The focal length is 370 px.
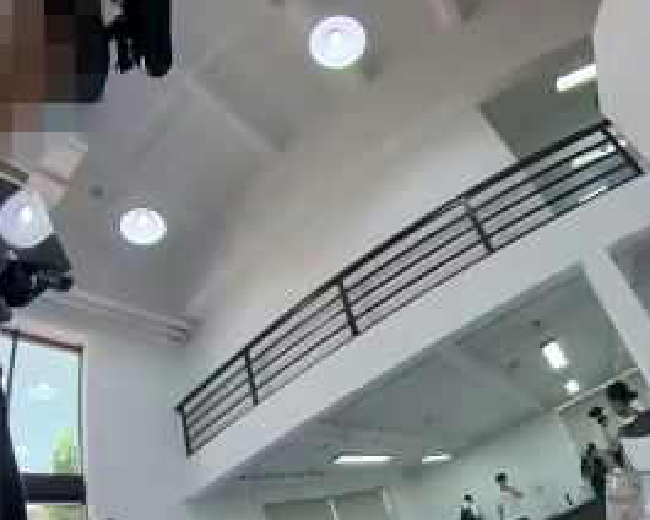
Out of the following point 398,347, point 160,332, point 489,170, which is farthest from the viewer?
point 160,332

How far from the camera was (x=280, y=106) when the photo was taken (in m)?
4.25

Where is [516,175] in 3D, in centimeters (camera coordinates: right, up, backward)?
(174.3, 92.1, -340.9)

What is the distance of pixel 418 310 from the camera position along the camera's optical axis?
3.20 m

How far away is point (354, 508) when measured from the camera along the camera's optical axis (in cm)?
593.8

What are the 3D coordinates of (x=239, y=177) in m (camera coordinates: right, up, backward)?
(-0.978, 0.927, -4.689)

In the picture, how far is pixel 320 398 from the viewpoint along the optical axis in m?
3.56

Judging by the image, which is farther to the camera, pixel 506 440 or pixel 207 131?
pixel 506 440

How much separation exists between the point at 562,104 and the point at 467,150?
1213 millimetres

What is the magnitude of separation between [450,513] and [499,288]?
4.90 meters

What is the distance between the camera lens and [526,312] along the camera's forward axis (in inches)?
125.77

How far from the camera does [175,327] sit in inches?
214.13

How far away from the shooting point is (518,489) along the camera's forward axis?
4724 mm

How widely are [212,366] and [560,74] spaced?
5403 millimetres

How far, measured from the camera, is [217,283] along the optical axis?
5446mm

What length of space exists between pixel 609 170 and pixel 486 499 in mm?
5445

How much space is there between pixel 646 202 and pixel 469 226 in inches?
62.99

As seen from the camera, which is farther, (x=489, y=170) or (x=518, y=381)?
(x=518, y=381)

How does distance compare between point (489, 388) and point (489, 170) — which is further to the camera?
point (489, 388)

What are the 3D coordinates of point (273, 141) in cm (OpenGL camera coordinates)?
(-59.4, 129.1, -450.3)

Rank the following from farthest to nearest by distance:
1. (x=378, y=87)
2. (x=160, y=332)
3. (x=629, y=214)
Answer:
(x=160, y=332) → (x=378, y=87) → (x=629, y=214)

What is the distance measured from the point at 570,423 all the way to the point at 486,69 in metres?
5.33

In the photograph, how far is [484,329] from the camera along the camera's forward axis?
3.30 meters
